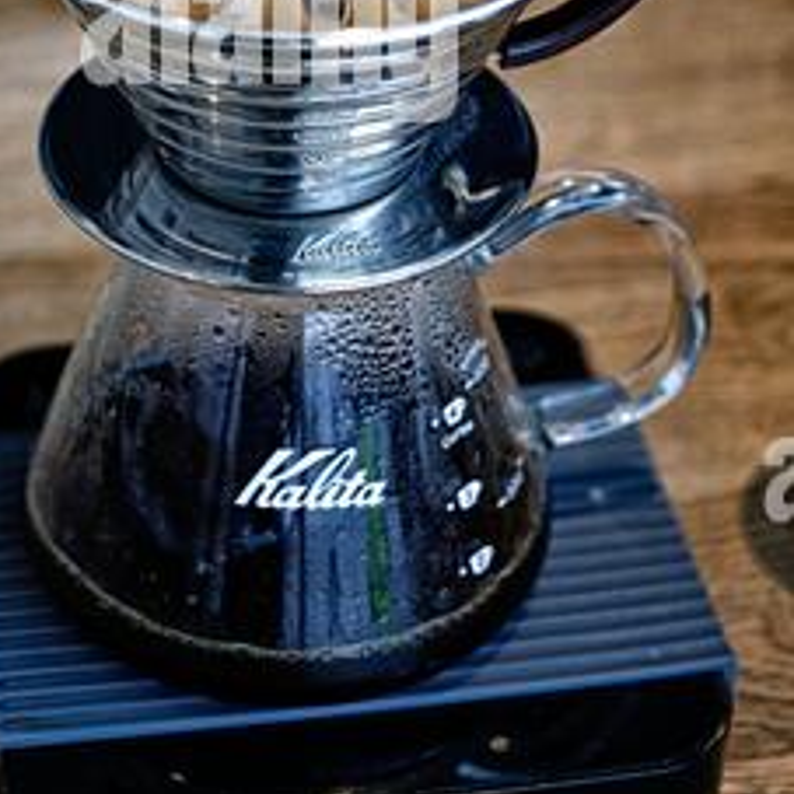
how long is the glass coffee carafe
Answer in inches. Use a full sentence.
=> The maximum extent of the glass coffee carafe is roughly 5.4 inches.
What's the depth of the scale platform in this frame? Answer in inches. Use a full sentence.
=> The scale platform has a depth from the camera of 27.8 inches.
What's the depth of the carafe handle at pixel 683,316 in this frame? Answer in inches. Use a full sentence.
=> The depth of the carafe handle at pixel 683,316 is 29.8 inches.
